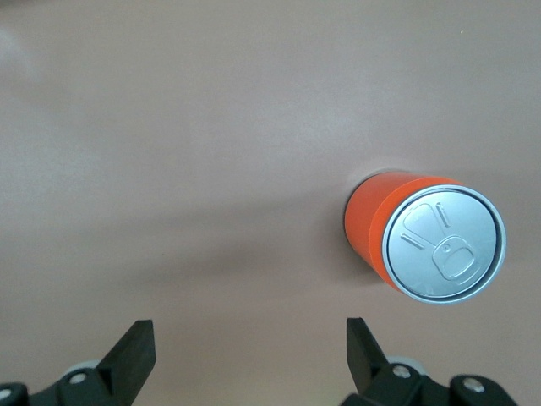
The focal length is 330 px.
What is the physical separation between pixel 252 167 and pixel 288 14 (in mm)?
281

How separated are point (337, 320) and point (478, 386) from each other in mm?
599

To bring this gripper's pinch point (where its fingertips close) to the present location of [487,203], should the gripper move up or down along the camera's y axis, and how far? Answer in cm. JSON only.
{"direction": "up", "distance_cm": 6.1}

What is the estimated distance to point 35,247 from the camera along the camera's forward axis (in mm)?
649

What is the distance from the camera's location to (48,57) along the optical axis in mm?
596

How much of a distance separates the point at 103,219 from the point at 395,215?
1.761 feet

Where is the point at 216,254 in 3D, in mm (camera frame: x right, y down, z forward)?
(-110, 98, 647)

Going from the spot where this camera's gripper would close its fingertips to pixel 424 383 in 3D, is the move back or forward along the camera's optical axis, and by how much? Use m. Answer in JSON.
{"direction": "back", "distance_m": 0.059}

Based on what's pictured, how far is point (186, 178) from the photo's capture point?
626mm

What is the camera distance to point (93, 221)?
0.640 meters

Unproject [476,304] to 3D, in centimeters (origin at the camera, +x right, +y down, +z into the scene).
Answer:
(41.2, 20.4, 65.6)

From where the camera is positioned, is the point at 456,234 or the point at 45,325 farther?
the point at 45,325

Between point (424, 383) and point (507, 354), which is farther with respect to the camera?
point (507, 354)

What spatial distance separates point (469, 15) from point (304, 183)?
16.43 inches

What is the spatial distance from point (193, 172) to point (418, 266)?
42.0 centimetres

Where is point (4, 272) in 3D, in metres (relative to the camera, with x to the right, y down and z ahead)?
(-0.544, 0.139, 0.657)

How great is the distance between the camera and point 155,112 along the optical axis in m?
0.608

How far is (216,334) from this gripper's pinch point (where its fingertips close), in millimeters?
560

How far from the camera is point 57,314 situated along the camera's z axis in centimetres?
67.0

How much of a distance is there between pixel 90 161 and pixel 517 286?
34.52 inches

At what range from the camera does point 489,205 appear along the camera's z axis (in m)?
0.423

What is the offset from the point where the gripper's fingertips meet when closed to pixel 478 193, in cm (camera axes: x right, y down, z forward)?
(27.8, -7.4, 25.9)

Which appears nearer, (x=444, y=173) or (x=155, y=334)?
(x=444, y=173)

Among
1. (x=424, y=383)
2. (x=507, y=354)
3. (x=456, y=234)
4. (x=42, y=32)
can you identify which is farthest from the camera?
(x=507, y=354)

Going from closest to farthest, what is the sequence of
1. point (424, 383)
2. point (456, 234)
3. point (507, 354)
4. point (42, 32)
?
point (424, 383), point (456, 234), point (42, 32), point (507, 354)

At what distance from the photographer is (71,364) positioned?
68.7 centimetres

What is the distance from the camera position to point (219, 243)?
0.644 metres
